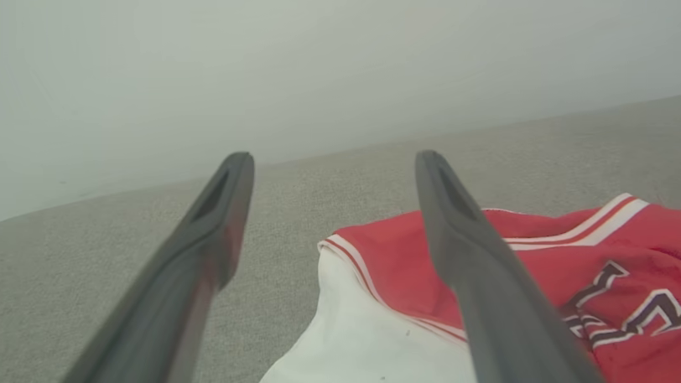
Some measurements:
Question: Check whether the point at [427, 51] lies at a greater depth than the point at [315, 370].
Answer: yes

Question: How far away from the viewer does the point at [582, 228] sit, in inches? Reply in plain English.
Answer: The distance from the camera to the point at [582, 228] comes out to 10.3 inches.

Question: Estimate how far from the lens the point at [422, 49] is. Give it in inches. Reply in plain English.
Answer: As far as I can tell, the point at [422, 49] is 24.4 inches from the camera.

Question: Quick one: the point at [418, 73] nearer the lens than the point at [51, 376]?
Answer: no

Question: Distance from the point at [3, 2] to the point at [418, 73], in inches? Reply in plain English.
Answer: The 3D distance between the point at [418, 73] and the point at [3, 2] comes to 23.2 inches.

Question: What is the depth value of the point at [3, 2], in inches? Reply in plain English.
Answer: The point at [3, 2] is at a depth of 20.0 inches.

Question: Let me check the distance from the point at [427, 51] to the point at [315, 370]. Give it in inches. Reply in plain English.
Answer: The estimated distance from the point at [315, 370] to the point at [427, 51] is 20.2 inches.

